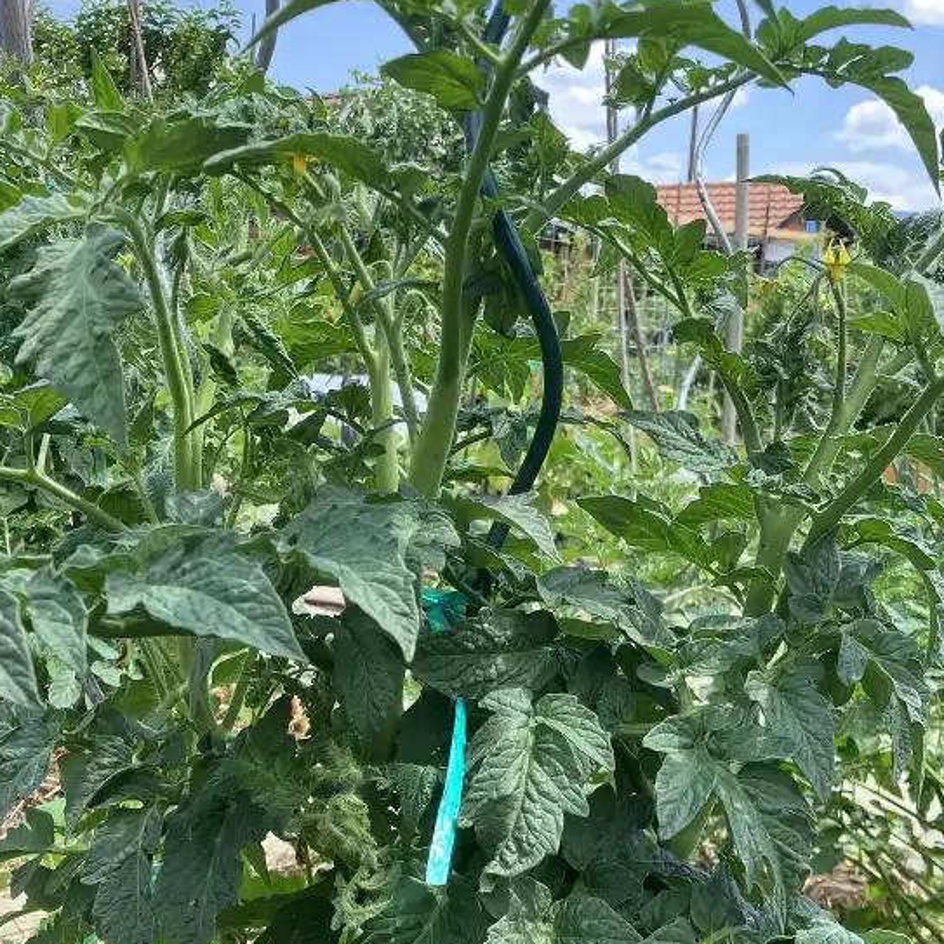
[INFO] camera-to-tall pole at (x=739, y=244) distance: 14.5 ft.
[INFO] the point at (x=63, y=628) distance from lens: 5.2 ft.
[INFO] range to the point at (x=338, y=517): 5.6 ft.
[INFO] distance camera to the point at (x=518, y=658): 6.2 ft.
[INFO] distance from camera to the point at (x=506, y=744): 5.8 ft.
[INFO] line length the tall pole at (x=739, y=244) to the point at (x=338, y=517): 9.8 ft.
